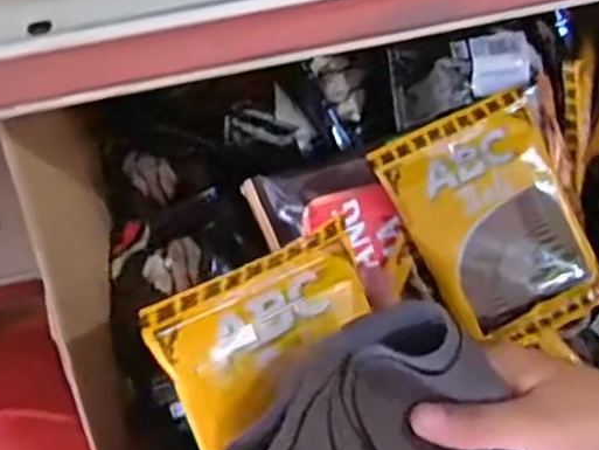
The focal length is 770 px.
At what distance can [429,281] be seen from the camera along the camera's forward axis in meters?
0.419

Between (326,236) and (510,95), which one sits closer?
(326,236)

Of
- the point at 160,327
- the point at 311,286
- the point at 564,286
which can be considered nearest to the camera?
the point at 160,327

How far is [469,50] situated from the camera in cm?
42.6

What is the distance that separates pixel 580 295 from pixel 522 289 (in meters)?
0.036

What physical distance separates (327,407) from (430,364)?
0.042m

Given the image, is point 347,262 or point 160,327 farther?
point 347,262

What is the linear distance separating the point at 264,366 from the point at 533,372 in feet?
0.378

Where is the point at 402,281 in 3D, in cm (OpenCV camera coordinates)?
(5.7, 3.1, 42.2)

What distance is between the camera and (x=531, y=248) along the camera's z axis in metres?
0.414

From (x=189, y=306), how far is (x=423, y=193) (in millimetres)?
161

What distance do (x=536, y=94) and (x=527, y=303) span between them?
12.0cm

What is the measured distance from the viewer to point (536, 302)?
0.416 m

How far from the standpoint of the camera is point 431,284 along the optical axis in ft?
1.372

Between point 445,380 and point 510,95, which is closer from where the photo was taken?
point 445,380

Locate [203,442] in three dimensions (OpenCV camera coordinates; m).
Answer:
(-0.035, 0.081, 0.300)

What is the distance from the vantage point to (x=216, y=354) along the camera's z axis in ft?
0.997

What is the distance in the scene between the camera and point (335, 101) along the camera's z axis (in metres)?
0.438

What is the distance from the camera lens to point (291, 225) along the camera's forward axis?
43.1 centimetres

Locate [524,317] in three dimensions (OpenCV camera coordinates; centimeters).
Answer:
(12.4, 5.1, 41.6)

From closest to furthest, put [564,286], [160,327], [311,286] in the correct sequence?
[160,327] → [311,286] → [564,286]

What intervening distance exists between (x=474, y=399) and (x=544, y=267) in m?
0.126

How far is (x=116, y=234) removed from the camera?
1.549 feet
